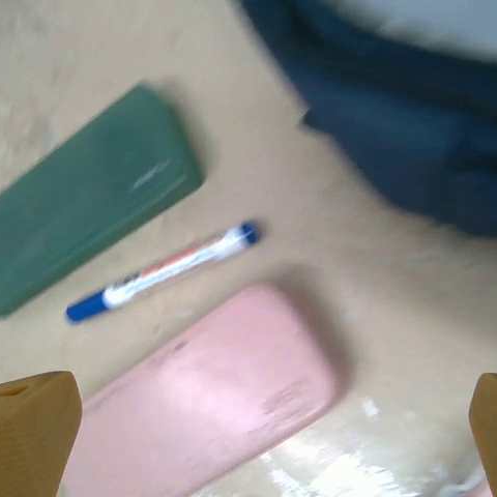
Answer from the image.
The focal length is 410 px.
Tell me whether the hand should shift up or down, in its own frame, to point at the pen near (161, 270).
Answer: down
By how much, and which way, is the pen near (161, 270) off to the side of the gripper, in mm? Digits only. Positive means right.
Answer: -67
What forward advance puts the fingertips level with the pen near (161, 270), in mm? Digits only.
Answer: 136
